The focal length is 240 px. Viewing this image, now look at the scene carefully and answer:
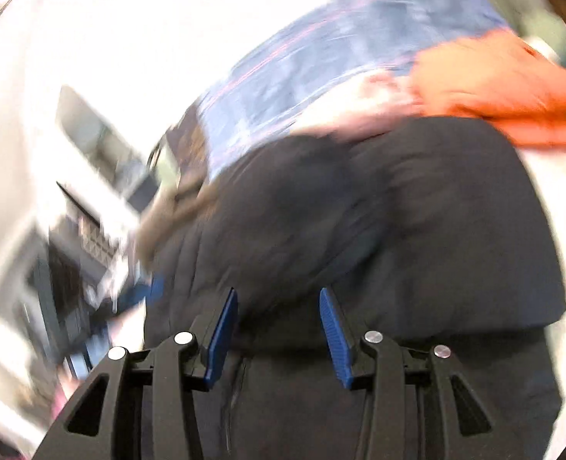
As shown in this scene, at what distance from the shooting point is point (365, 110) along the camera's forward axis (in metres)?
0.254

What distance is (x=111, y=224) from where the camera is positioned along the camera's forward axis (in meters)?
2.695

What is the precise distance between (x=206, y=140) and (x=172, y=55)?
0.662 m

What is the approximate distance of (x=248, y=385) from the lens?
166 mm

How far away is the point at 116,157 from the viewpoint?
3144mm

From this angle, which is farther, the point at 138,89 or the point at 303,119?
the point at 138,89

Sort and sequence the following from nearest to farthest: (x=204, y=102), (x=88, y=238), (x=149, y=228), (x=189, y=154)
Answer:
(x=149, y=228) < (x=204, y=102) < (x=189, y=154) < (x=88, y=238)

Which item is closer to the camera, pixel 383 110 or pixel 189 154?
pixel 383 110

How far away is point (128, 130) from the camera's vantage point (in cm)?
155.3

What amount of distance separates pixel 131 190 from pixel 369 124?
11.570 ft

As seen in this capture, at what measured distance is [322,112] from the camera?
0.304 m

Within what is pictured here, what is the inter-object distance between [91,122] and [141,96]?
2.085 metres

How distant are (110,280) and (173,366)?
1188 millimetres

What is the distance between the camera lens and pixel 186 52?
39.70 inches

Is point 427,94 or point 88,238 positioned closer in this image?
point 427,94

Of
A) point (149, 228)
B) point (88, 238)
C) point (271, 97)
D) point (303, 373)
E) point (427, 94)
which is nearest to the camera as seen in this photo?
point (303, 373)

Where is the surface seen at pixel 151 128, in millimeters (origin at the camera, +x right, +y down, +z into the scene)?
(-998, -783, 1486)

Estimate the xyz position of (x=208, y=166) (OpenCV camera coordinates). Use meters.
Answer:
(-0.382, -0.326, 1.146)

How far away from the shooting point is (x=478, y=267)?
0.105 meters

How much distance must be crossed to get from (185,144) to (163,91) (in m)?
0.458

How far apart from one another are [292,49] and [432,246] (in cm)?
103.6

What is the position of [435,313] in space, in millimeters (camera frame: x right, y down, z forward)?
(90, 49, 111)

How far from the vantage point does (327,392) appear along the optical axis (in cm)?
12.1
